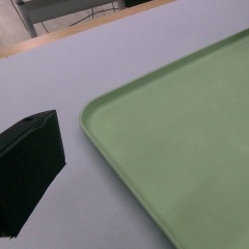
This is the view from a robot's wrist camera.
Find the distance between the surface at (x=175, y=84) and the camera. A rough figure will do.
Answer: 11 inches
From where this photo was taken, how far away is the surface at (x=92, y=43)? A rough figure will do.
Answer: 16 inches
Given the surface at (x=43, y=182) and the surface at (x=5, y=128), return the one closer to the camera.
Answer: the surface at (x=43, y=182)
